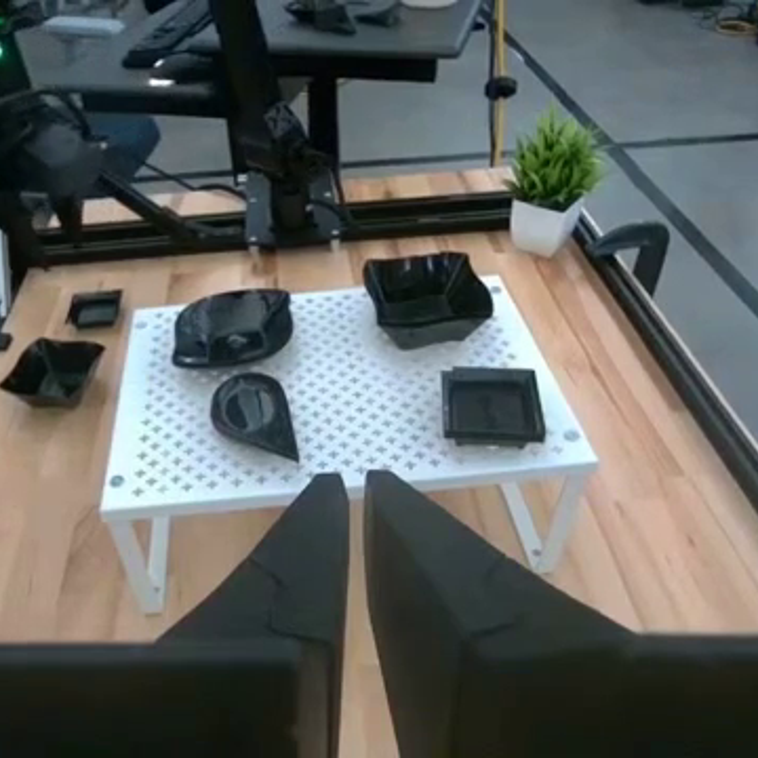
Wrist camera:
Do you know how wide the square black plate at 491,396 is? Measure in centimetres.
6.4
